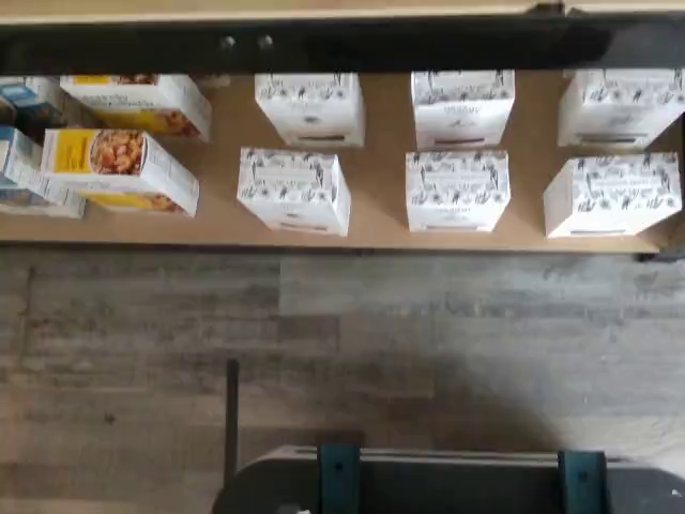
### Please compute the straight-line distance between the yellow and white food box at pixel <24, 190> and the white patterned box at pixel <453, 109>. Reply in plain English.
approx 58 cm

